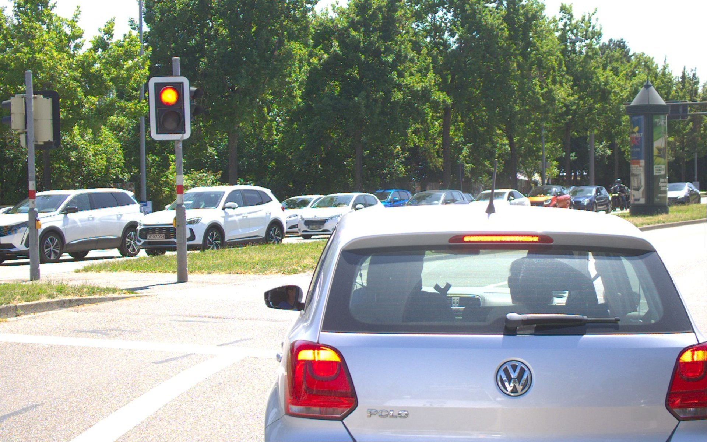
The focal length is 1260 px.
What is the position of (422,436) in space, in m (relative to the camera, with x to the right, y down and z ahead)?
(0.22, 0.69, 3.97)

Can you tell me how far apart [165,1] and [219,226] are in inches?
713

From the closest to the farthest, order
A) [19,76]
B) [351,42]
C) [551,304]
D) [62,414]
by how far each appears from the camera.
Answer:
[551,304], [62,414], [19,76], [351,42]

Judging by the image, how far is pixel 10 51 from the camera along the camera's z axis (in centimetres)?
3774

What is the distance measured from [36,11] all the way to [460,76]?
1311 inches

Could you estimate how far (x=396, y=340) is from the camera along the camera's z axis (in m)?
4.32

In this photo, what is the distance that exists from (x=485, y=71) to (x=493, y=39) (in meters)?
1.57

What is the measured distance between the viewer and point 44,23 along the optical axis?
37372mm

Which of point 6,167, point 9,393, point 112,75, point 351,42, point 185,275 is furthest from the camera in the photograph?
point 351,42

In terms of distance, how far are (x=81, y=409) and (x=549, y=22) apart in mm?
54501

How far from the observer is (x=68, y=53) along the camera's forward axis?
35.7 m

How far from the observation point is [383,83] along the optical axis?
180 feet

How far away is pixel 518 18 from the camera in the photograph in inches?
2378

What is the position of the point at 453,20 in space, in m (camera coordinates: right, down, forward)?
(5.30, -10.03, 65.06)

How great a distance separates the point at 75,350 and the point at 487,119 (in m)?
57.5

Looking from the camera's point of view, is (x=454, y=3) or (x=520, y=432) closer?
(x=520, y=432)

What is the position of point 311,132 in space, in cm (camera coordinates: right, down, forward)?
(-173, -363, 5496)

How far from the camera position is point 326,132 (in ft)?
175

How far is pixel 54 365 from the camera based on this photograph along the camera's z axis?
10.9 meters

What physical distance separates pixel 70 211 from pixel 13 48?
36.2 feet

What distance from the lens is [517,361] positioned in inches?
156

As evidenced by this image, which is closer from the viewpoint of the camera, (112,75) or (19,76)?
(19,76)

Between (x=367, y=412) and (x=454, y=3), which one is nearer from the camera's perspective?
(x=367, y=412)
